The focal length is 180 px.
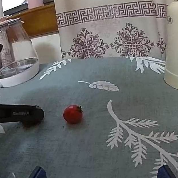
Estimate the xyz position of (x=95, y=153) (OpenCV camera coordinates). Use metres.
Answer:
(0.008, 0.078, 0.203)

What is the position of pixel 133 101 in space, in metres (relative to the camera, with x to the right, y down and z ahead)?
(0.077, 0.021, 0.298)

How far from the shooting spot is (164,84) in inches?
14.27

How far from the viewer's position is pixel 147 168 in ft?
0.552

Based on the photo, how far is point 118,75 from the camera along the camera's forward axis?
41.9cm

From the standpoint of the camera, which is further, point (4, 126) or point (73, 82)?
point (73, 82)

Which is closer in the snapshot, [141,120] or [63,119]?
[141,120]

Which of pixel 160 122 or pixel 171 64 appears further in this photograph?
pixel 171 64

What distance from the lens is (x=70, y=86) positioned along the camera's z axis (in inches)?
15.46

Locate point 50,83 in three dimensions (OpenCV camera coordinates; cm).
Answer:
(-9.5, -1.6, 43.5)

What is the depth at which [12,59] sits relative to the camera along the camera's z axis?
48.1cm

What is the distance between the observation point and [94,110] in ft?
0.954

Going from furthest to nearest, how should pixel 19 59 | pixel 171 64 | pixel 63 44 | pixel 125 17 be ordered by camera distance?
pixel 63 44, pixel 125 17, pixel 19 59, pixel 171 64

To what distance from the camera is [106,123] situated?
256mm

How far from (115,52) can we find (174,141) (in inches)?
17.62

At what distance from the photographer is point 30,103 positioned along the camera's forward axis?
35.3cm

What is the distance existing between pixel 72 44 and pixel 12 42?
0.204m

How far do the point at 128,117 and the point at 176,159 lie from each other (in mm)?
104

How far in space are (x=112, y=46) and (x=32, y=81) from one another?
0.295 metres

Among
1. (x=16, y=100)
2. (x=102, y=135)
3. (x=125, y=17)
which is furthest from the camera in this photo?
(x=125, y=17)

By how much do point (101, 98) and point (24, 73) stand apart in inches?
10.93

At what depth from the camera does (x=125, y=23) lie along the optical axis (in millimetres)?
549

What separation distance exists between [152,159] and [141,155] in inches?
0.61
